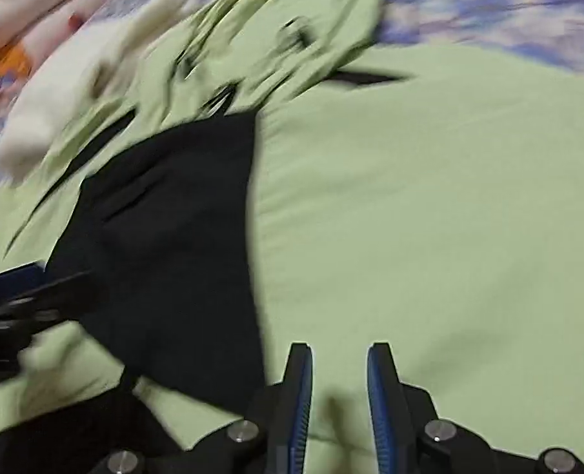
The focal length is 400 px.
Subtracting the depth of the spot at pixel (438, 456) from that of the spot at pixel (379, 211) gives 131 millimetres.
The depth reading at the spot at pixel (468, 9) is 275 millimetres.
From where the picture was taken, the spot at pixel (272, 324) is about 187 millimetres away.
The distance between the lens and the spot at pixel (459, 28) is 265 millimetres.
